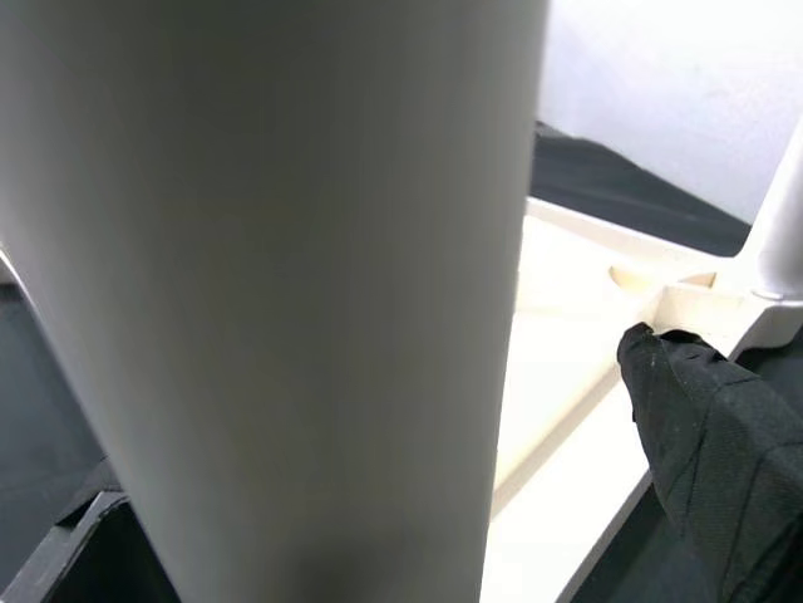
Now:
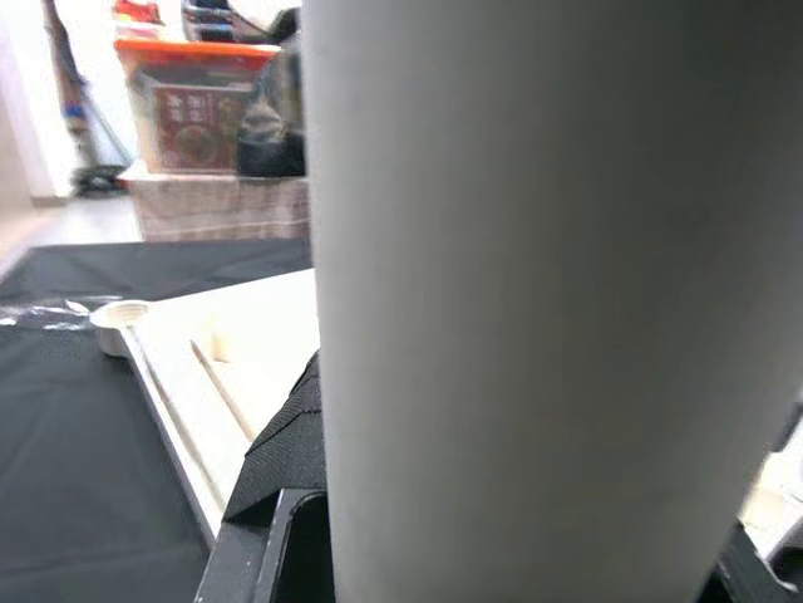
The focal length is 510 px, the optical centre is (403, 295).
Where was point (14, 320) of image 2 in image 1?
out of view
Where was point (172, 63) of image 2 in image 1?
out of view
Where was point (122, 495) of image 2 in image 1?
out of view
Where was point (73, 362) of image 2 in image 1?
out of view
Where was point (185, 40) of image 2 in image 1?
out of view
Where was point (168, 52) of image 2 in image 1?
out of view
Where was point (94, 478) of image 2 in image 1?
out of view
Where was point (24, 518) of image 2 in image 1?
out of view
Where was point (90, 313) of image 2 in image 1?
out of view
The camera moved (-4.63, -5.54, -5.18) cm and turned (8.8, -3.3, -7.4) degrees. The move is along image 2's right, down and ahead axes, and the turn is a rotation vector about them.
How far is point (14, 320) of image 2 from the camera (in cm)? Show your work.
Match in image 1: out of view, so can't triangulate
Depth by eye: about 53.7 cm
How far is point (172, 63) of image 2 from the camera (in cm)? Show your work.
Match in image 1: out of view, so can't triangulate
Depth by eye: about 108.8 cm
